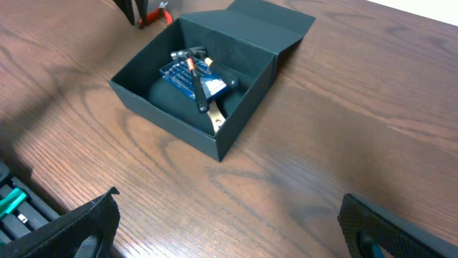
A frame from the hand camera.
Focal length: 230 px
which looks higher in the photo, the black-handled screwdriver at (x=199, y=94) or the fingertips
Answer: The black-handled screwdriver at (x=199, y=94).
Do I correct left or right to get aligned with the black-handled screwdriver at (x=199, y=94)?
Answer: Left.
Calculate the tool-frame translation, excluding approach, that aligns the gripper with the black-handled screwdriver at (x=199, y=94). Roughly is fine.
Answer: Left 44 millimetres / down 29 millimetres.
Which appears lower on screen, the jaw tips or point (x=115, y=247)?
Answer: Point (x=115, y=247).
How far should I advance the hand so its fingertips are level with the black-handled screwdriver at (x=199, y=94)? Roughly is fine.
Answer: Around 272 millimetres.
